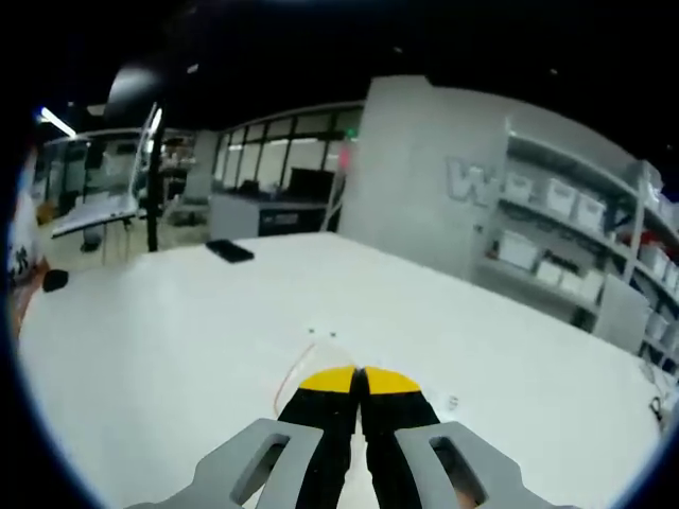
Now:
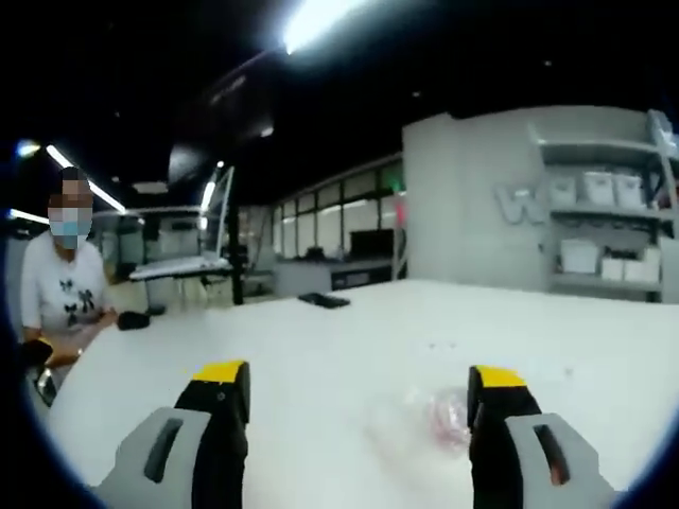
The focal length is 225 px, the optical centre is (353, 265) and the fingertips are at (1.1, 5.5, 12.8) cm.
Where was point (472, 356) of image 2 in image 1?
[351, 352]
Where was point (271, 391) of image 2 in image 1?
[153, 362]
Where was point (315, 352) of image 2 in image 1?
[200, 319]
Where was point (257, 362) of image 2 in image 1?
[149, 323]
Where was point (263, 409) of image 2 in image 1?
[145, 381]
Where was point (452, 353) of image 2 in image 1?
[329, 344]
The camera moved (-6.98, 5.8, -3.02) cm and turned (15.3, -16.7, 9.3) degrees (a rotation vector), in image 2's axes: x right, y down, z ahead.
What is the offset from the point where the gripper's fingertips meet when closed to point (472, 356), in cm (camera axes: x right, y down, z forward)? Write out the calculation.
In image 1: (351, 352)
Lens distortion: too large to triangulate
Depth ≈ 28.8 cm
Right of the camera ≈ 18.1 cm
Down from the camera ≈ 14.0 cm
Offset = (right, down, depth) − fingertips = (18.1, 14.0, 28.8) − (1.1, 5.5, 12.8) = (17.0, 8.5, 16.0) cm
Between the fingers? no
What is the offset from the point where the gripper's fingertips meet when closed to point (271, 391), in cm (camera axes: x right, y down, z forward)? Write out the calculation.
In image 1: (153, 362)
Lens distortion: too large to triangulate
Depth ≈ 22.0 cm
Right of the camera ≈ -9.7 cm
Down from the camera ≈ 14.8 cm
Offset = (right, down, depth) − fingertips = (-9.7, 14.8, 22.0) − (1.1, 5.5, 12.8) = (-10.8, 9.3, 9.2) cm
Between the fingers? no
